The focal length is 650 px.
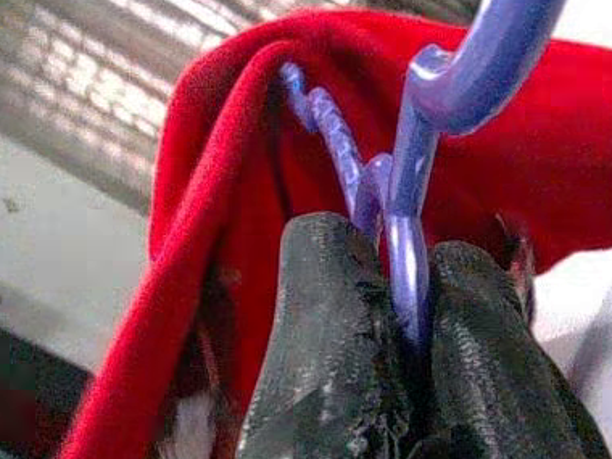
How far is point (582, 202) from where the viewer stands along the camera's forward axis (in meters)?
0.233

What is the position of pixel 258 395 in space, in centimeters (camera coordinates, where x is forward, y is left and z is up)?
(6.4, 0.5, -1.6)

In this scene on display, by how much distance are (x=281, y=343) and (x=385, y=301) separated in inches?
0.50

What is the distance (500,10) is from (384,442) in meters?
0.039

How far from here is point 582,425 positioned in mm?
62

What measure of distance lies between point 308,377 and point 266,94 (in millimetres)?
106

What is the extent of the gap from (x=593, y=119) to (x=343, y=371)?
0.184 meters

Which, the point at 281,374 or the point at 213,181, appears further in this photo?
the point at 213,181

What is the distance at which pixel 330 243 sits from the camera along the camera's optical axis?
8.1cm

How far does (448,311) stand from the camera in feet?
0.231

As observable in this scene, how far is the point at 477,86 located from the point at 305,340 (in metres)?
0.030

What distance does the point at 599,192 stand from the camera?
0.232m

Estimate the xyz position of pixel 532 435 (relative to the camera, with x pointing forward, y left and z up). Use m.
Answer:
(0.057, -0.020, -0.018)

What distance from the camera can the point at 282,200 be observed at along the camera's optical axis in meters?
0.158

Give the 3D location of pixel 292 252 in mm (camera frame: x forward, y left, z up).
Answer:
(83, 2, -3)

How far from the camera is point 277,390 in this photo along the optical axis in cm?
6.3

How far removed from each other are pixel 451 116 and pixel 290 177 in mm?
100

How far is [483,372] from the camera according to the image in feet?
0.204

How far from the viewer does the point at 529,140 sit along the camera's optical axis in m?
0.208

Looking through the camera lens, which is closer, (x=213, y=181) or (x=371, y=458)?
(x=371, y=458)
